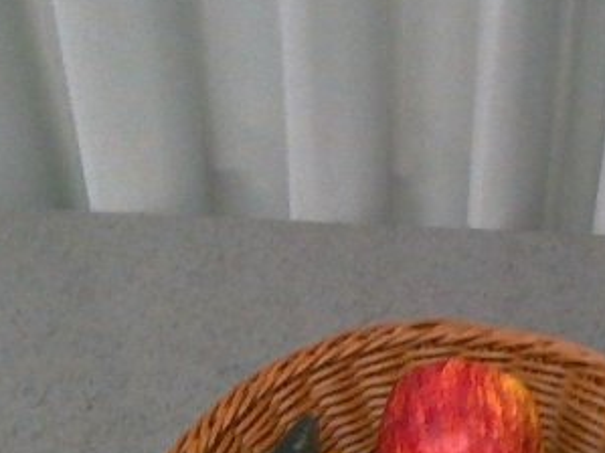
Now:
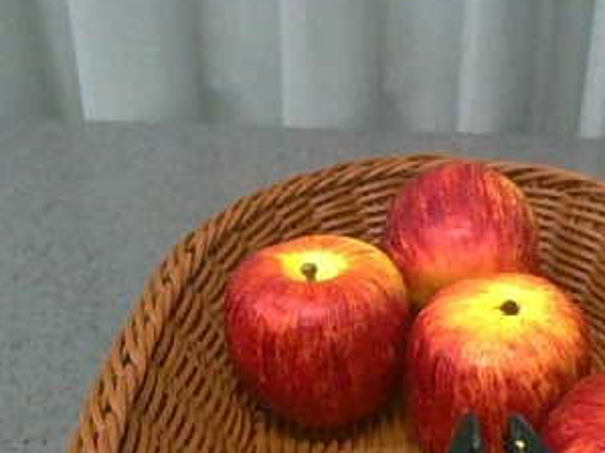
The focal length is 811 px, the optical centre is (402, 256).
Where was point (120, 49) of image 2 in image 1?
[125, 143]
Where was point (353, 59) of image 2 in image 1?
[361, 154]
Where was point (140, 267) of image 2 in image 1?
[139, 419]
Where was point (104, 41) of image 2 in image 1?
[108, 135]
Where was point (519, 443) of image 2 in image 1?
on the gripper
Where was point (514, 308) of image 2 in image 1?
out of view
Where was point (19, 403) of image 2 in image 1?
out of view
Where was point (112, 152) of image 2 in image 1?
[116, 255]
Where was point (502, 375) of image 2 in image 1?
out of view
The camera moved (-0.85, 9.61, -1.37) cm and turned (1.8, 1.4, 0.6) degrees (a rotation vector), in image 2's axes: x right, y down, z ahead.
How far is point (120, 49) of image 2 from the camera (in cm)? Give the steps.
Match in image 1: (125, 143)
Lens distortion: small
Without the rotation = (125, 143) rotated by (-1.8, -1.4, -0.6) degrees = (103, 171)
Disparity in y = 171 − 49 = 122 px
Pixels from centre = 171 − 256 = -85 px
Depth = (focal length × move down − pixels from centre × move ahead) ÷ disparity = (811 × 9.61 − (-85) × (-1.37)) ÷ 122 = (7793.71 − 116.45) ÷ 122 = 7677.26 ÷ 122 = 62.9 cm
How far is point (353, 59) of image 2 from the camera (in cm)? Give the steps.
Match in image 1: (361, 154)
Lens distortion: small
Without the rotation = (361, 154) rotated by (-1.8, -1.4, -0.6) degrees = (340, 180)
Disparity in y = 180 − 59 = 121 px
Pixels from centre = 180 − 256 = -76 px
Depth = (focal length × move down − pixels from centre × move ahead) ÷ disparity = (811 × 9.61 − (-76) × (-1.37)) ÷ 121 = (7793.71 − 104.12) ÷ 121 = 7689.59 ÷ 121 = 63.6 cm
